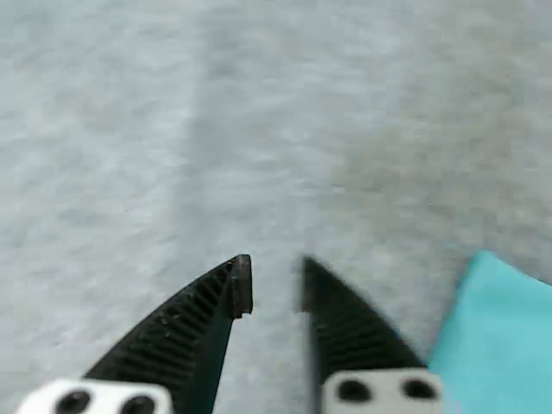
How far into the scene is the turquoise shirt at (501, 319), counting from the camera? Round it.
Answer: Roughly 21 cm.
How far into the scene is point (512, 92), counting from the camera? Round it.
Answer: Roughly 20 cm.
How far into the scene is point (221, 200), counting from the camera? Round it.
Answer: Roughly 20 cm.
How far into the scene is point (141, 222), counting from the camera? Round it.
Answer: Roughly 20 cm.
How far into the scene is point (21, 123), counting from the camera? Round it.
Answer: Roughly 20 cm.
How far into the scene is point (335, 335), counting from the camera? Round it.
Answer: Roughly 9 cm.
